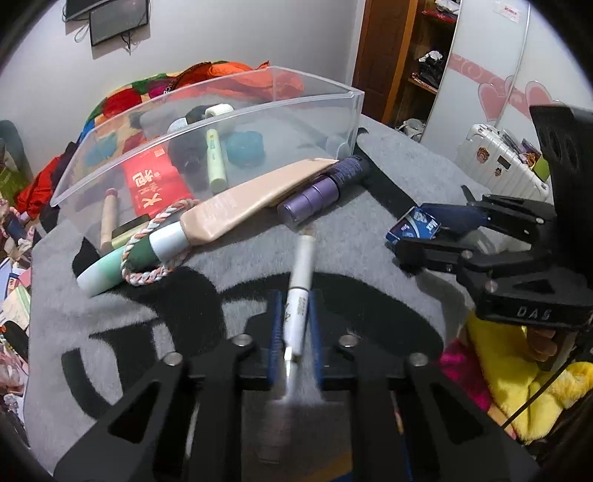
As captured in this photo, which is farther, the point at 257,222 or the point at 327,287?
the point at 257,222

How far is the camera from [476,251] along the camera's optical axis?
0.312 feet

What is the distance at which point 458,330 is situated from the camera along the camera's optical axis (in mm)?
114

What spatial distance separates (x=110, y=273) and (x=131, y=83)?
0.919m

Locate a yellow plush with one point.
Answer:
[519,371]

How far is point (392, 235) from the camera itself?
0.468 ft

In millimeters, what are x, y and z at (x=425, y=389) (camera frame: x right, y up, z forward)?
(38, -44, 48)

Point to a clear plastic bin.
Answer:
(222, 126)

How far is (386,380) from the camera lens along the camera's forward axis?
0.054m

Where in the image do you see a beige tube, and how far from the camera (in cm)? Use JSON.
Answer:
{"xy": [252, 202], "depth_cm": 14.8}

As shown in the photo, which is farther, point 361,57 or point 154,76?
point 361,57

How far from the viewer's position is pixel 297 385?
0.097 meters

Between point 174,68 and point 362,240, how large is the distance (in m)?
1.783

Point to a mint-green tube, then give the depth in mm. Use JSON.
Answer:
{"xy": [111, 265], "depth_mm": 114}

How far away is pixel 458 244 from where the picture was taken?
108 mm

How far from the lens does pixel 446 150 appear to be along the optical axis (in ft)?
3.410

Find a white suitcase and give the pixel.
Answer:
[497, 163]

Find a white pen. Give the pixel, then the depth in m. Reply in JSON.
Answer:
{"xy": [302, 260], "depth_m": 0.135}

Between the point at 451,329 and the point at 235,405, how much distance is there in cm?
13.4

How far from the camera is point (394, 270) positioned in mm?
142

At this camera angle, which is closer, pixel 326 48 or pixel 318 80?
pixel 318 80

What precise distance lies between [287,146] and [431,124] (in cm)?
132.9

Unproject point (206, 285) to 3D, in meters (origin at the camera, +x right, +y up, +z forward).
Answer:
(-0.055, -0.028, 0.131)
